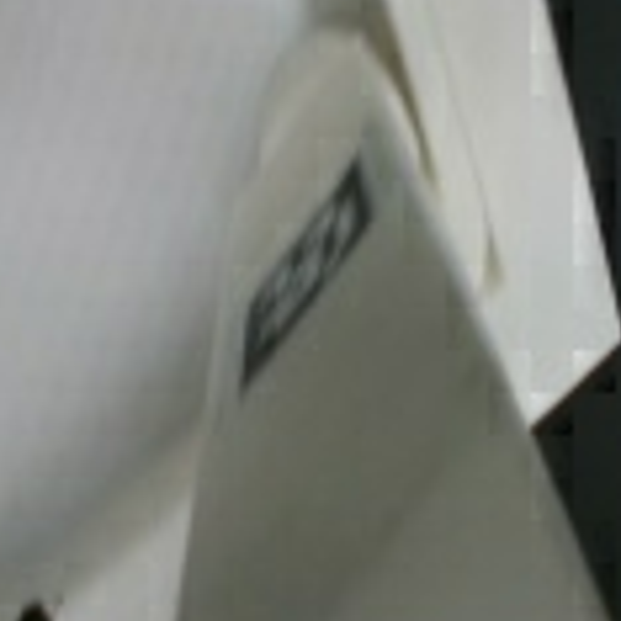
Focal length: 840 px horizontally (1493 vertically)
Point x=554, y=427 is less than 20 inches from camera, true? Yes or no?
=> yes
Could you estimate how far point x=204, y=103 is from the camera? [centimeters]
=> approximately 19.4 centimeters
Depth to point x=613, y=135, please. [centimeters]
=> approximately 20.1 centimeters
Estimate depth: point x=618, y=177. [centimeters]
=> approximately 20.3 centimeters
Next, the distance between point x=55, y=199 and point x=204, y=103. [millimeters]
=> approximately 36 millimeters
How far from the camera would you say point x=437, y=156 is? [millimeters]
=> approximately 171 millimeters
